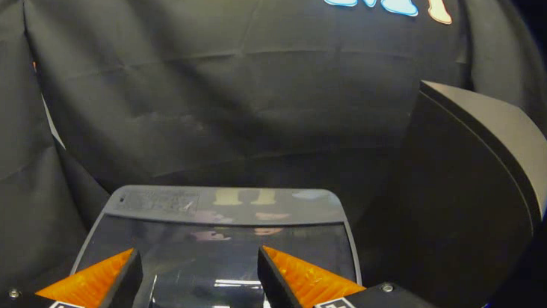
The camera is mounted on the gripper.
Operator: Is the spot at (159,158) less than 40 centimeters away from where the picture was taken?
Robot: No
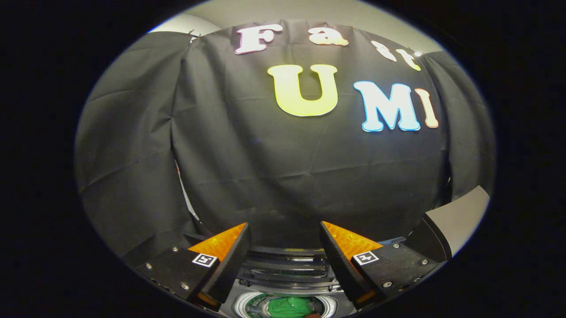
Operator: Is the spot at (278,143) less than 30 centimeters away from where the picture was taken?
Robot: No
